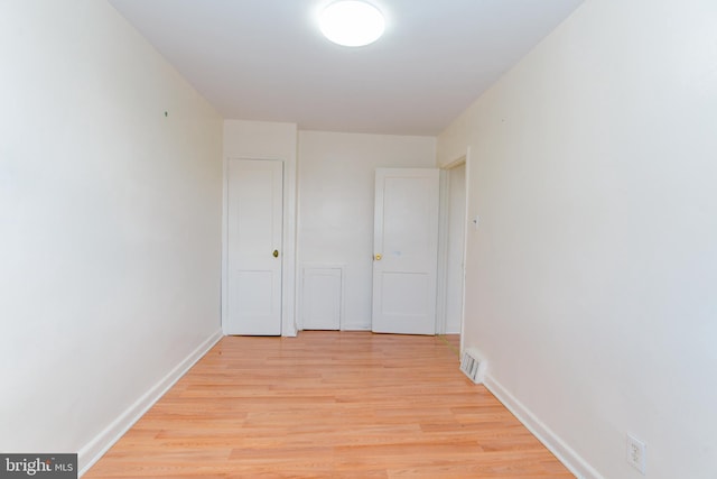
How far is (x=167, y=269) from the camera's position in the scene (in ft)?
7.50

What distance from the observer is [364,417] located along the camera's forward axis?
2039mm

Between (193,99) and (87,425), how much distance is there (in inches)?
93.7

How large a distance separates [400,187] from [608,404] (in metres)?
2.67

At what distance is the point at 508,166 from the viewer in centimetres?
226

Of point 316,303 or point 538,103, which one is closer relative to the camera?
point 538,103

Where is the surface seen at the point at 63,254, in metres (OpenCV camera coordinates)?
(-1.32, 0.06, 1.40)

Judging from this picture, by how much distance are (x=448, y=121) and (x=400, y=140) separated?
697 mm

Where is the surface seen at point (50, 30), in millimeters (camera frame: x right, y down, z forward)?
(-1296, -878, 1318)

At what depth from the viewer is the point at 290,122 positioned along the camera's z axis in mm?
3426

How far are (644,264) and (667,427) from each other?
0.61 m

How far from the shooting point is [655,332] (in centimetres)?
121

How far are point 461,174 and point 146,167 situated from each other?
3.13 metres

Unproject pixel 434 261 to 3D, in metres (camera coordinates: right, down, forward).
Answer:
(0.89, 0.26, 3.66)

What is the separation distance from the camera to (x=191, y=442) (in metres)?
1.77

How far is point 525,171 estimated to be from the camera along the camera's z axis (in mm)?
2047

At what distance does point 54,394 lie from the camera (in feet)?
4.49

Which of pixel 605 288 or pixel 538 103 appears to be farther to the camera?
pixel 538 103

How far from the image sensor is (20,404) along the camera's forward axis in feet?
4.00

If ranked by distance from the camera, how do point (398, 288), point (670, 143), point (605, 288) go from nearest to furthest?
point (670, 143)
point (605, 288)
point (398, 288)

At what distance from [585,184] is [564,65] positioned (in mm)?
699

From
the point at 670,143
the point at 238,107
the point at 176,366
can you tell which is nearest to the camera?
the point at 670,143
